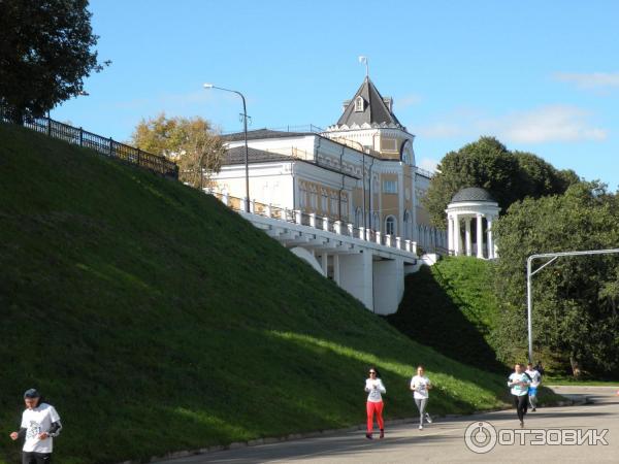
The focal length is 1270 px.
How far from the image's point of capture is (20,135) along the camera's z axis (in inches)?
1762

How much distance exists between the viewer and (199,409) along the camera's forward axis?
28.4 metres

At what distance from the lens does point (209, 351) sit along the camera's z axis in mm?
34312

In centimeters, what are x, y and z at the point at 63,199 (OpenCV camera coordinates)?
(-806, -106, 4159)

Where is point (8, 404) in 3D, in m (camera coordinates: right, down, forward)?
(-5.62, 3.23, 23.75)

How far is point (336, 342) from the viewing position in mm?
43125

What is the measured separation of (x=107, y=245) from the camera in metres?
39.8

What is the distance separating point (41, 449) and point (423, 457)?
7.16 m

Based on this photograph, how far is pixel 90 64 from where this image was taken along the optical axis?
153 feet

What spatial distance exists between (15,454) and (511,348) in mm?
49449

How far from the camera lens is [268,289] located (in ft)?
154

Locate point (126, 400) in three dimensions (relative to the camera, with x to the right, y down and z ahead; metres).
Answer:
(-3.89, 3.59, 27.02)

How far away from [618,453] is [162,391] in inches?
442

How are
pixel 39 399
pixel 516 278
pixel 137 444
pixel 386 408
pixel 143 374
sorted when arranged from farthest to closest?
pixel 516 278 > pixel 386 408 > pixel 143 374 > pixel 137 444 > pixel 39 399

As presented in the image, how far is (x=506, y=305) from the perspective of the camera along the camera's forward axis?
7194 centimetres

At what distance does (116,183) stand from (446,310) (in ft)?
114

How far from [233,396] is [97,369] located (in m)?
3.84

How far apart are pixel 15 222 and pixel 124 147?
1637cm

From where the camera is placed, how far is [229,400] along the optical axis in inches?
1187

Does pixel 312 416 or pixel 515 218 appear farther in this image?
pixel 515 218

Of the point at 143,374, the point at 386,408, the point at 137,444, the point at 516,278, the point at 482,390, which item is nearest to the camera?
the point at 137,444

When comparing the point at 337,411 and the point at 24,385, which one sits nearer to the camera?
the point at 24,385

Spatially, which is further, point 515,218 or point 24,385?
point 515,218
